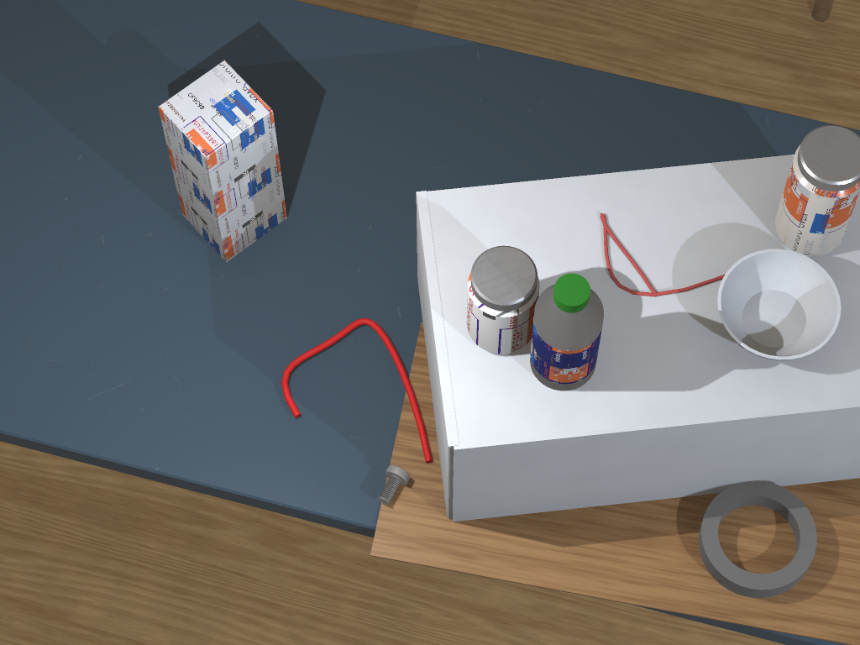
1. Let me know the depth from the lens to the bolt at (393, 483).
2.01 meters
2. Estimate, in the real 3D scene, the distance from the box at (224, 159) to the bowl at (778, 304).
0.52 meters
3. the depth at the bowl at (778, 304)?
1.90 meters
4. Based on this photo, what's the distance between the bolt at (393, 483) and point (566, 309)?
0.33 meters
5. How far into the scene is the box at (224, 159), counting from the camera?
1.97 meters
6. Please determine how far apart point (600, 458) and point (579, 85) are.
0.48 meters
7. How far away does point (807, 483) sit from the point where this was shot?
2.02 meters
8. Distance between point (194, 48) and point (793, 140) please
0.63 meters
